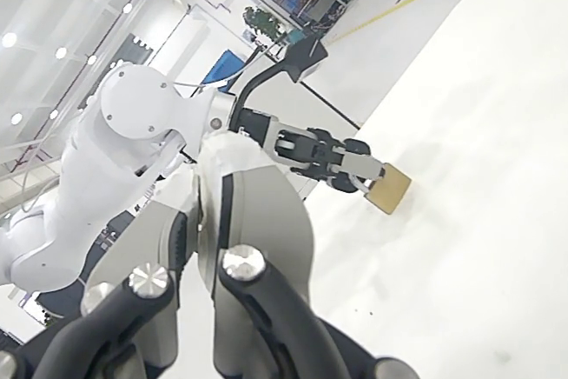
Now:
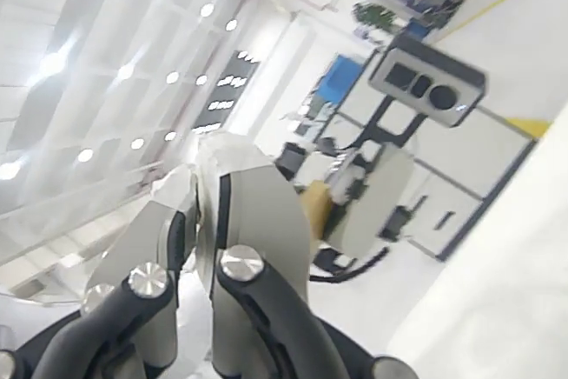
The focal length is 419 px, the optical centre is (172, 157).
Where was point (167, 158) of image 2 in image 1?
[48, 137]
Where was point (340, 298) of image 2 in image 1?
hidden
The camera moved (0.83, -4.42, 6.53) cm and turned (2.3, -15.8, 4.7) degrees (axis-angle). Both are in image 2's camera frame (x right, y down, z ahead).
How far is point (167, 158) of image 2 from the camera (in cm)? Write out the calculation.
In image 1: (48, 137)
Lens distortion: small
Corrected for the turn = (48, 137) rotated by (-2.3, 15.8, -4.7) degrees = (166, 160)
Disparity in y = 160 - 158 = 2 px, too small to triangulate
Depth: about 819.1 cm
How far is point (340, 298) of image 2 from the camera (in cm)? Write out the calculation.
In image 1: hidden, so can't triangulate
Depth: about 322.0 cm
